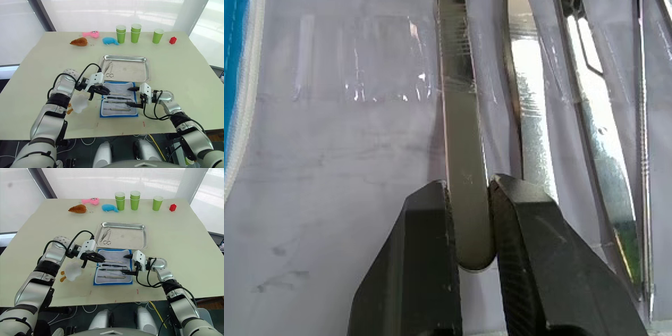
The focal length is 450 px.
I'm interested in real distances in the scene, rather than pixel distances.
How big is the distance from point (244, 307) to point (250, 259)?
1.1cm

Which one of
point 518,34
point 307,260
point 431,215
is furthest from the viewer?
point 518,34

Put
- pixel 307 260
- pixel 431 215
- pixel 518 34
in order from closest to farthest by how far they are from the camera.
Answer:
pixel 431 215 < pixel 307 260 < pixel 518 34

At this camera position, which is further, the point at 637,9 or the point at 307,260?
the point at 637,9

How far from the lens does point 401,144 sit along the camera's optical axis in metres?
0.118

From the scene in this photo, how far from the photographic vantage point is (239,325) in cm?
9.6

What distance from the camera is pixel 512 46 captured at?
0.433 ft

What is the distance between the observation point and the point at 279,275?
10.3 cm

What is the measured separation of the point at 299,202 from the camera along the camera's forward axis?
0.111m

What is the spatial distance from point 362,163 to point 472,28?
0.182 feet

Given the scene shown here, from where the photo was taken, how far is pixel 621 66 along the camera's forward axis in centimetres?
13.3

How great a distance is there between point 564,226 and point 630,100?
69mm

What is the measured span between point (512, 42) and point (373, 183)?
59mm

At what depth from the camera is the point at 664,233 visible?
0.113 m

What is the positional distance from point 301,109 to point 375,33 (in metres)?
0.033

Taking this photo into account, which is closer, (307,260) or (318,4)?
(307,260)

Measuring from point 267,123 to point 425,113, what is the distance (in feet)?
0.139

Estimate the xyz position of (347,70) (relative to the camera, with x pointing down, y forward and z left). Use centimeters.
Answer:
(-2.8, 12.6, 2.9)

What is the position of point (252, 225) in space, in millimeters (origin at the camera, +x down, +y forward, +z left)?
(14, 107, 48)

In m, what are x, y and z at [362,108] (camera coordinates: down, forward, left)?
(-0.016, 0.121, 0.024)

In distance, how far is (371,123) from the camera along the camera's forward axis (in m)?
0.120

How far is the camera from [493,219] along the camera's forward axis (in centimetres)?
9.7

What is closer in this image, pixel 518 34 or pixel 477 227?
pixel 477 227
